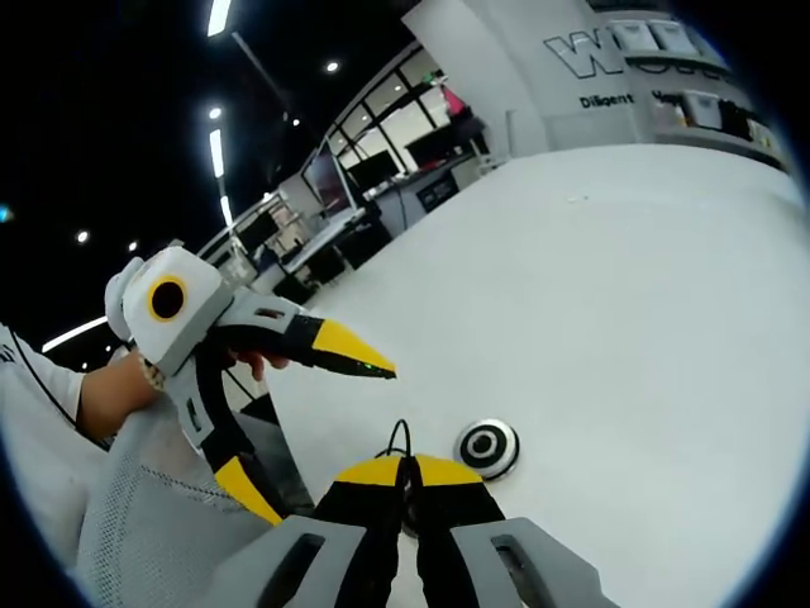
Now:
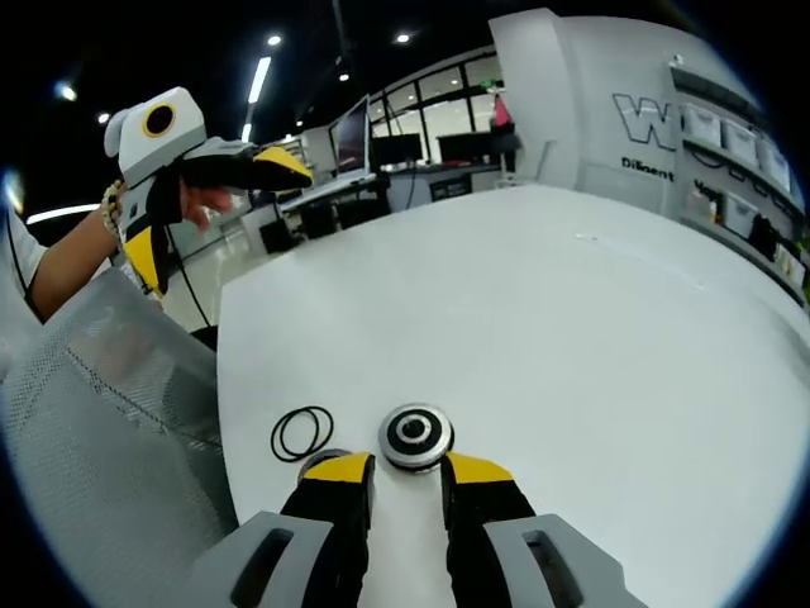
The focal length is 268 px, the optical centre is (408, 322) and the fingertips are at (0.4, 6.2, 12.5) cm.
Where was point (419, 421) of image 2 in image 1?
[485, 436]
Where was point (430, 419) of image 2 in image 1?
[494, 432]
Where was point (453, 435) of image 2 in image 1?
[517, 439]
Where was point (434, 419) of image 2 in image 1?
[498, 431]
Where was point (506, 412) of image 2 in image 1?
[558, 403]
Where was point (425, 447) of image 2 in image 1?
[496, 457]
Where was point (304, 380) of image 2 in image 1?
[370, 427]
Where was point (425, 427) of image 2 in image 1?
[492, 440]
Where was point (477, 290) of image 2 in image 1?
[497, 292]
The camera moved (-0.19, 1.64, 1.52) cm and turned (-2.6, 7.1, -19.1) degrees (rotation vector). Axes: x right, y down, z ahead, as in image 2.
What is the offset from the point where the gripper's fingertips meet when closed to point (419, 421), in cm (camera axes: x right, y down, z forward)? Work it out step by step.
Match in image 1: (485, 436)
Lens distortion: too large to triangulate
Depth by eye ≈ 14.4 cm
Right of the camera ≈ 0.6 cm
Down from the camera ≈ 5.5 cm
From the fingertips = (right, down, depth) - fingertips = (0.6, 5.5, 14.4) - (0.4, 6.2, 12.5) = (0.2, -0.7, 1.9) cm
Between the fingers? no
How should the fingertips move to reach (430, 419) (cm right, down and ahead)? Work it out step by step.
Match in image 1: (494, 432)
Lens distortion: too large to triangulate
Depth by eye ≈ 14.5 cm
Right of the camera ≈ 1.3 cm
Down from the camera ≈ 5.5 cm
From the fingertips = (right, down, depth) - fingertips = (1.3, 5.5, 14.5) - (0.4, 6.2, 12.5) = (0.9, -0.7, 2.0) cm
Between the fingers? no
